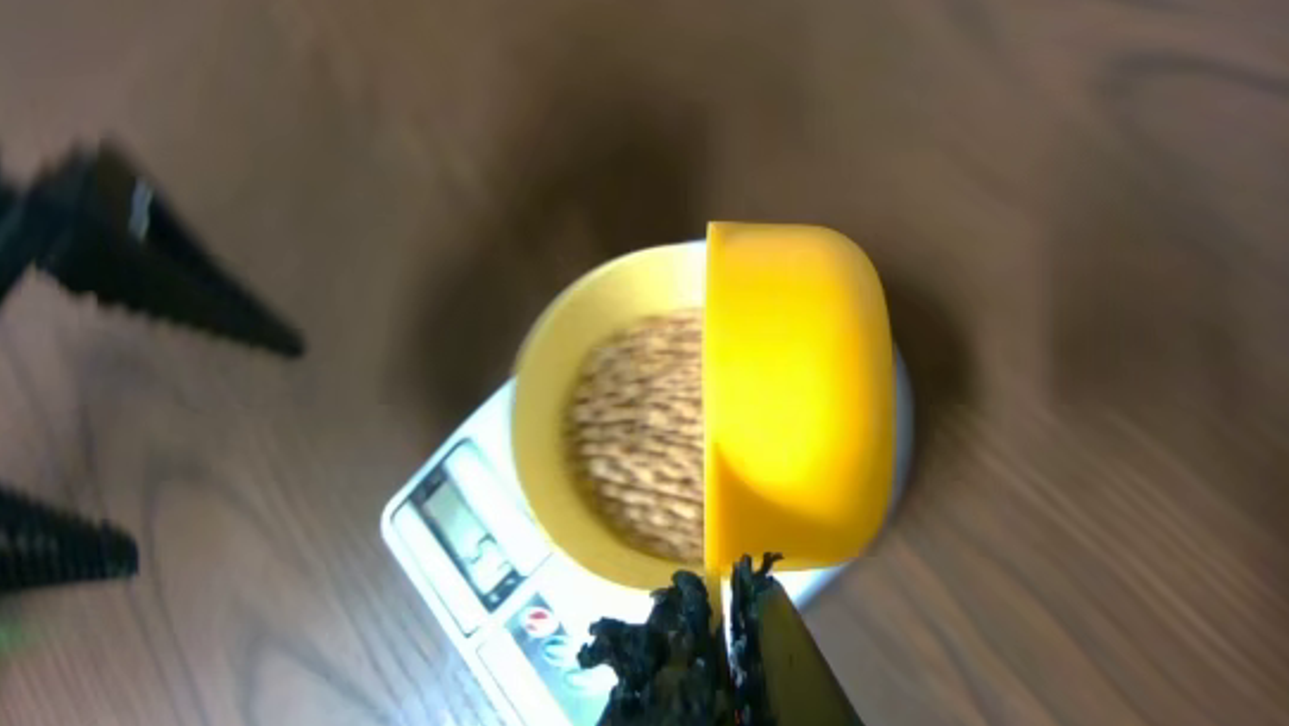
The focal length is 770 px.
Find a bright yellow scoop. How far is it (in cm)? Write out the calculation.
Location: (797, 329)
Endpoints: (799, 227), (799, 567)
Size in the image = 567 - 227 = 340 px
Actual size ~ 5.8 cm
Depth = focal length * actual size / size in the image = 770 * 5.8 / 340 = 13.1 cm
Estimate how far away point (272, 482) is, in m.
0.383
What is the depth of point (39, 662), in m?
0.391
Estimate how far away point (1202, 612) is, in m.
0.280
